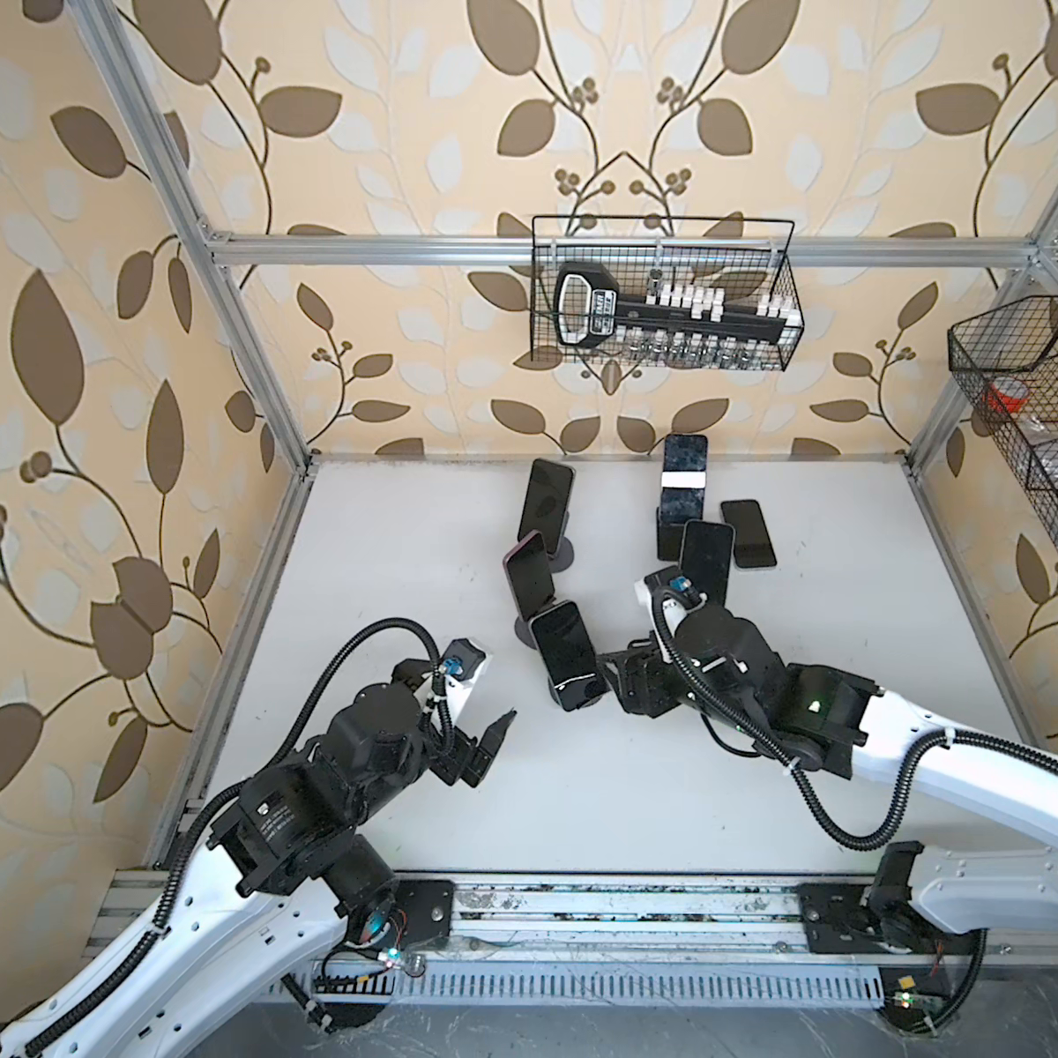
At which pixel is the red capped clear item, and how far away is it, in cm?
(1007, 393), 89.3 cm
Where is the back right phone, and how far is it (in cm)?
(685, 458), 103.0 cm
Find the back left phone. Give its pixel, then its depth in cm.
(548, 489), 100.1 cm
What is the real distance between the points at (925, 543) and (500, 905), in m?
0.877
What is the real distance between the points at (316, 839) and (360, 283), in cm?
80.2
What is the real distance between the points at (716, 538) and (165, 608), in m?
0.775
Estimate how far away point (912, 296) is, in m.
1.005
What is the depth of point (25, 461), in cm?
65.7
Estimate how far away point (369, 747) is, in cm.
51.7
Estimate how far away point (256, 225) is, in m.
0.933
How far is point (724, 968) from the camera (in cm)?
72.1
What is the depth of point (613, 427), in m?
1.222
